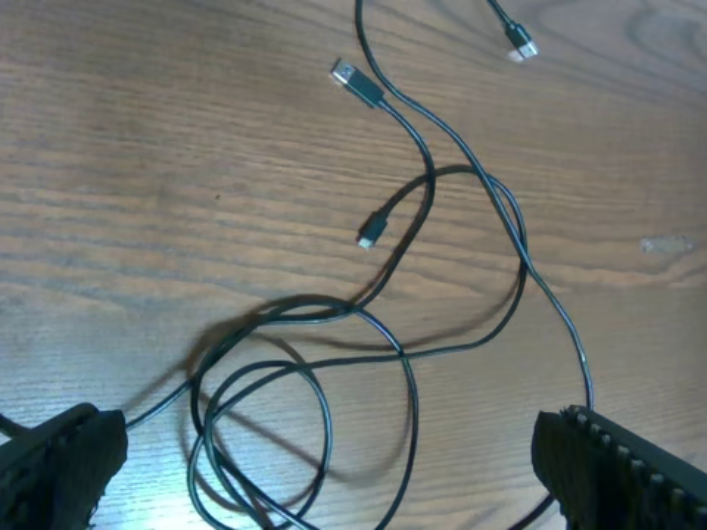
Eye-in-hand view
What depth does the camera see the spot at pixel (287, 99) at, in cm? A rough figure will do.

approx. 33 cm

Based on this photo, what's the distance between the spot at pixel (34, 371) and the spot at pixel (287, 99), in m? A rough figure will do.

approx. 0.23 m

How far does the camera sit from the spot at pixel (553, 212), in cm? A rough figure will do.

approx. 44 cm

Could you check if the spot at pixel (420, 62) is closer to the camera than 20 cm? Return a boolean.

false

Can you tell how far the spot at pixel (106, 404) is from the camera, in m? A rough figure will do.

approx. 0.28 m

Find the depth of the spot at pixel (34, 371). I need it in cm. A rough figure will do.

approx. 26 cm

